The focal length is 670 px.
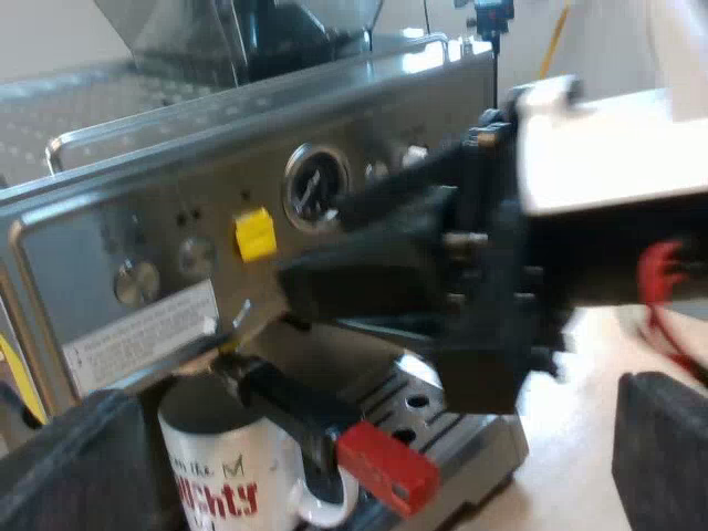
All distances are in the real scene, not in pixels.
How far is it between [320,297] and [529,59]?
1.52m

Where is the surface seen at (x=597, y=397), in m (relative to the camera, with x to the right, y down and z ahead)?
(0.213, 0.105, 0.612)

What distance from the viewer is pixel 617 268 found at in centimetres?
19.8

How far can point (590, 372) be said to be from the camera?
2.122ft

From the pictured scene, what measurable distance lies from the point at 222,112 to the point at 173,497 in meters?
0.28

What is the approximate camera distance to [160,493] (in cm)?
45.5

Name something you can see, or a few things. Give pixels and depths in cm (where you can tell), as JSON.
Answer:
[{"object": "brushed-steel espresso machine", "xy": [111, 238], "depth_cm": 26.9}, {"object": "perforated metal drip tray", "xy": [443, 415]}, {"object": "grey bean hopper", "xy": [199, 33], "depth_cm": 39.5}]

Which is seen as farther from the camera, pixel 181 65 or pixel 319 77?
pixel 181 65

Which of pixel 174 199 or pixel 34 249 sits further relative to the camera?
pixel 174 199

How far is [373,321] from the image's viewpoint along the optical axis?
227mm

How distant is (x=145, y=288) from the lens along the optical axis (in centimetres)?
28.6

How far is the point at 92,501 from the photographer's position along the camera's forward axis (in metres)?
0.10

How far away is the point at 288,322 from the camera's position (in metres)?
0.47

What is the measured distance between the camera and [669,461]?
0.331 ft

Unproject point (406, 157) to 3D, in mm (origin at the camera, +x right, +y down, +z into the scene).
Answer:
(25, -72, 387)

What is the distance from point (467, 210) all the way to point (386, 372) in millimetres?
362

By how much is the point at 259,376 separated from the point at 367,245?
0.484 feet

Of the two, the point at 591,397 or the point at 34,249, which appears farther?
the point at 591,397
